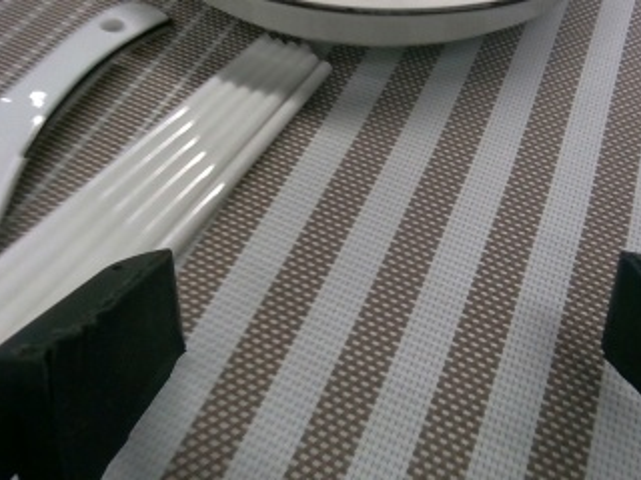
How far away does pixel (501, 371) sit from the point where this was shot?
From the viewpoint of this photo, pixel (501, 371) is 0.096 m away.
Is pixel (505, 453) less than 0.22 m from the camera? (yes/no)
yes
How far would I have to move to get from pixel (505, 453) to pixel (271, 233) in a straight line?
As the crow flies, pixel (505, 453) to pixel (271, 233) is 0.074 m.
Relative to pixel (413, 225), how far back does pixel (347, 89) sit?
How much farther pixel (347, 89) is than pixel (413, 225) from the camera: 0.023 m.
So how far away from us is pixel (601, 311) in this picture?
Pixel (601, 311) is at a depth of 0.101 m.
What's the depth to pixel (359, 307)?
The camera sees pixel (359, 307) at a depth of 0.105 m.
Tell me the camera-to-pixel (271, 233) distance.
Seen from the camera, pixel (271, 233) lies at a depth of 0.115 m.
